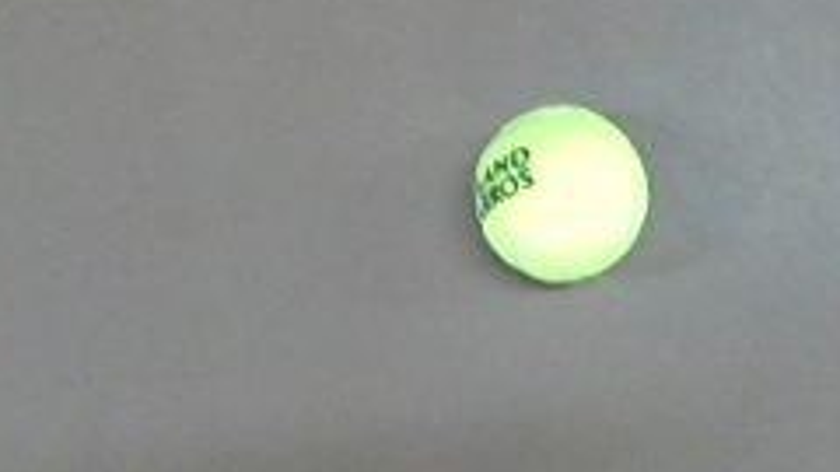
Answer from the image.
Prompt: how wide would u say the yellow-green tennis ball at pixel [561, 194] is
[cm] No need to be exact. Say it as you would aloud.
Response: six centimetres

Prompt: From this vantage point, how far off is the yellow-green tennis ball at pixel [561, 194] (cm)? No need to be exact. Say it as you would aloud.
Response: fifty centimetres

